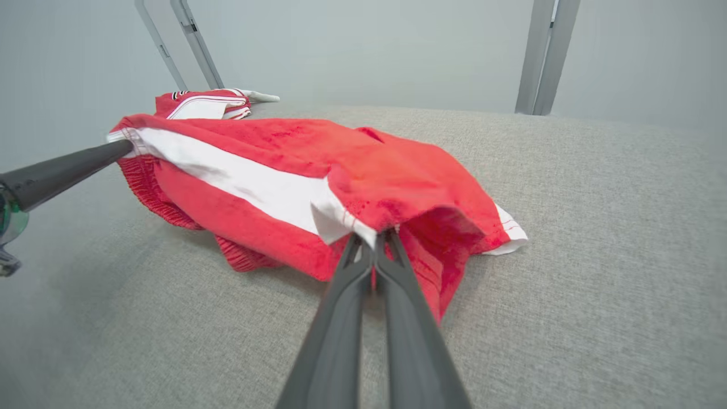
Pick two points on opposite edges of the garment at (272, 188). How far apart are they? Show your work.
True span ≈ 30.8 cm
Endpoints: (107, 137), (487, 255)
Span in the image = sqrt((487 - 107)^2 + (255 - 137)^2) = 398 px
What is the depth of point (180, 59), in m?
0.90
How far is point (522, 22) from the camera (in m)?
0.53
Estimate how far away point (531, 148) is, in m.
0.28
